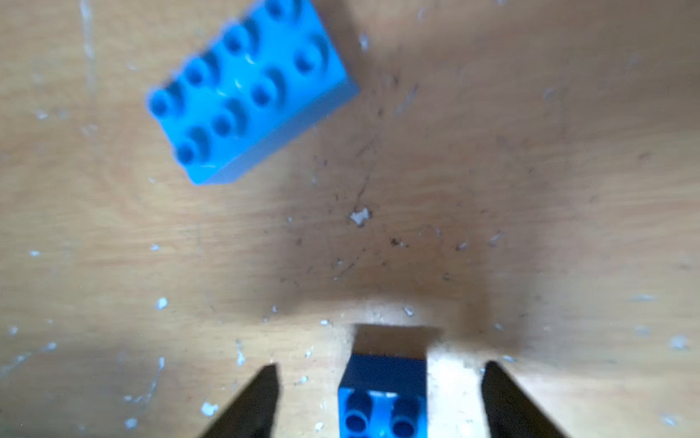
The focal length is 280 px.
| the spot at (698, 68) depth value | 0.08m. |
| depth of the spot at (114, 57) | 0.13m. |
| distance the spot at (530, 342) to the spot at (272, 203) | 0.11m. |
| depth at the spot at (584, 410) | 0.10m. |
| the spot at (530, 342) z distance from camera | 0.10m. |
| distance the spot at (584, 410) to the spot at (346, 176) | 0.12m. |
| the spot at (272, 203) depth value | 0.12m. |
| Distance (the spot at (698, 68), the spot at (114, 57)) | 0.21m. |
